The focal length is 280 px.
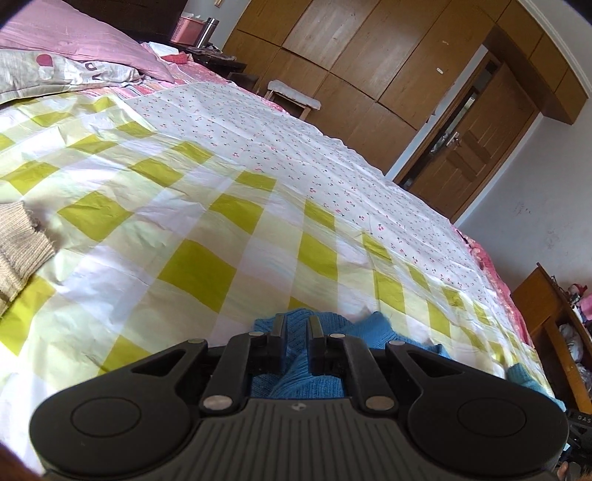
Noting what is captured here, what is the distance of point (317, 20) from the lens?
147.4 centimetres

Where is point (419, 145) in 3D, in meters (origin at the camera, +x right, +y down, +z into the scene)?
(1.210, -1.104, 2.398)

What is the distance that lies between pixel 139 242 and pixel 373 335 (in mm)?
229

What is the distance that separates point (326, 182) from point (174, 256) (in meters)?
0.418

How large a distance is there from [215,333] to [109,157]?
0.250 metres

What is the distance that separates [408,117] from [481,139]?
3.424 feet

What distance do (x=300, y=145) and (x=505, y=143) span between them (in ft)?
9.316

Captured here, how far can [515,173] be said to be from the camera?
2199 millimetres

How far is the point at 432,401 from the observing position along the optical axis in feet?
0.184

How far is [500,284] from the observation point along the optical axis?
0.936m

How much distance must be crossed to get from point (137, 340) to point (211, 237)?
129 millimetres

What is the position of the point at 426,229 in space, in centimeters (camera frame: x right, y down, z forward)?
(38.8, -8.3, 76.7)

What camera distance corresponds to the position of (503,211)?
88.15 inches

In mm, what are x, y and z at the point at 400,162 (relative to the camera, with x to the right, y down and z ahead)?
(1027, -946, 2533)

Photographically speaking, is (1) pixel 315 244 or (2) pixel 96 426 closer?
(2) pixel 96 426

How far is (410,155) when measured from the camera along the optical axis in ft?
8.108

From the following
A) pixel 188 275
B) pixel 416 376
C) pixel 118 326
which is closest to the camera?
pixel 416 376

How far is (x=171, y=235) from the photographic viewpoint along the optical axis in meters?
0.226

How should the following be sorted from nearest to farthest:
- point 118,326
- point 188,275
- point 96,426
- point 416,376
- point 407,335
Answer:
point 96,426, point 416,376, point 118,326, point 188,275, point 407,335

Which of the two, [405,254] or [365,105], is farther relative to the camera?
[365,105]

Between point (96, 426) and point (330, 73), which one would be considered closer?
point (96, 426)

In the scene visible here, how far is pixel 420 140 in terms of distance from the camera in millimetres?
2357

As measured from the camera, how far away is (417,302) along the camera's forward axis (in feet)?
1.250
